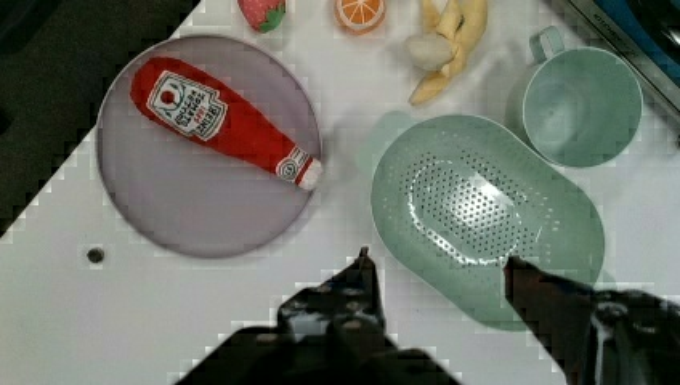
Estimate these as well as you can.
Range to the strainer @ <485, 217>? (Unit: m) Approximately 0.547 meters.
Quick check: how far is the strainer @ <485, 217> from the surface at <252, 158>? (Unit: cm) About 26.2 centimeters apart.
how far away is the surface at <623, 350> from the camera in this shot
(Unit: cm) About 11.4 centimeters.
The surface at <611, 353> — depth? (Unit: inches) Roughly 4.7 inches.
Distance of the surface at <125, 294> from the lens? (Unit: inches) Its depth is about 22.6 inches.
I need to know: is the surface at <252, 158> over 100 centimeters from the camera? No
